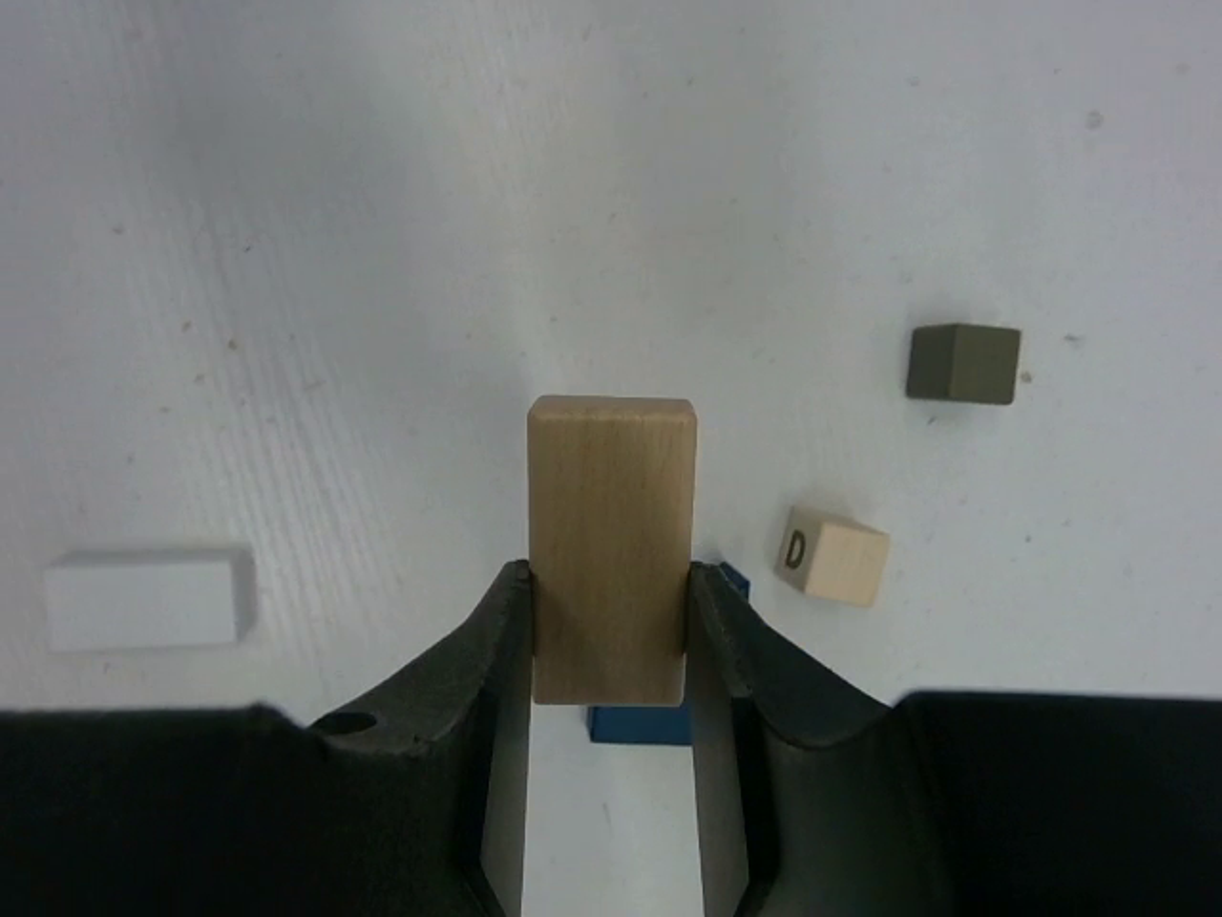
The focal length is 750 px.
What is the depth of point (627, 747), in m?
0.303
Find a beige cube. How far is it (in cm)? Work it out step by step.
Location: (833, 558)
Endpoints: (781, 545), (883, 570)
Apparent size = √((883 − 781)² + (570 − 545)²) = 105 px
True size ≈ 3.9 cm
Distance from the camera = focal length × true size / apparent size = 750 × 3.9 / 105 = 27.9 cm
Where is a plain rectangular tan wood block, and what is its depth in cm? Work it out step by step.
Location: (608, 459)
Endpoints: (611, 398), (611, 703)
Apparent size = 703 − 398 = 305 px
True size ≈ 5.6 cm
Distance from the camera = focal length × true size / apparent size = 750 × 5.6 / 305 = 13.8 cm
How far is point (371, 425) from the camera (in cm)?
26.5
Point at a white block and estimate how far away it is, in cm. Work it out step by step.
Location: (111, 600)
Endpoints: (148, 552), (150, 647)
Apparent size = √((150 − 148)² + (647 − 552)²) = 95 px
True size ≈ 3.3 cm
Distance from the camera = focal length × true size / apparent size = 750 × 3.3 / 95 = 26.1 cm
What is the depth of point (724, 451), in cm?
28.7
